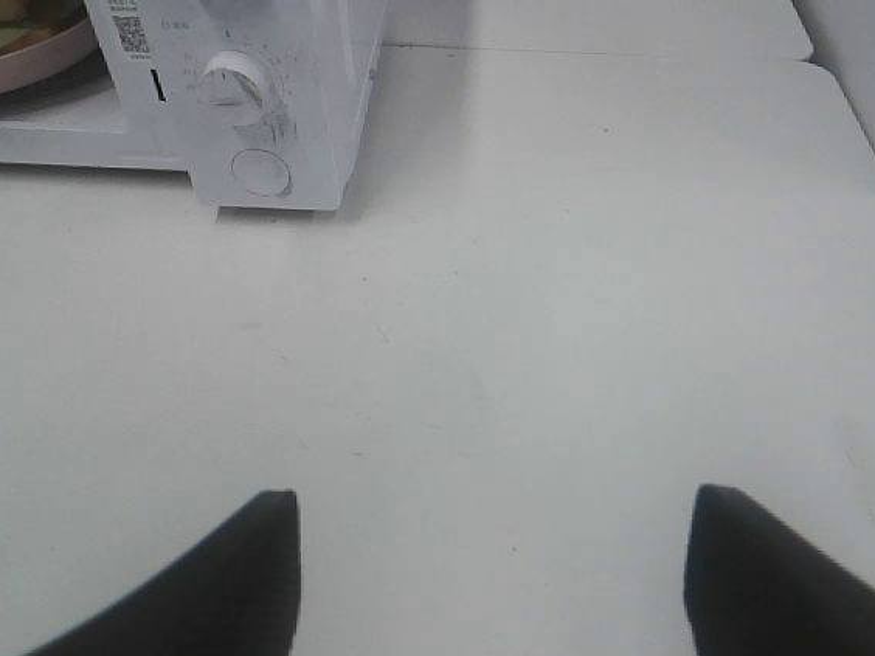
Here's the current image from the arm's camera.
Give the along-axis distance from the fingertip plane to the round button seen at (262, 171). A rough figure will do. 40 cm
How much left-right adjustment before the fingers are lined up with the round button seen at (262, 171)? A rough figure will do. 14 cm left
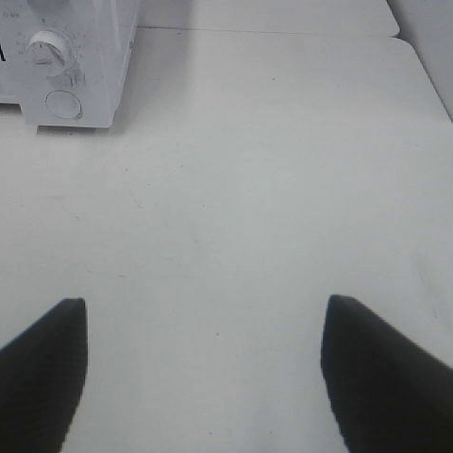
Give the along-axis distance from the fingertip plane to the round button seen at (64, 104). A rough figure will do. 40 cm
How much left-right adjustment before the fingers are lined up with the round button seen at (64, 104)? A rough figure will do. 14 cm left
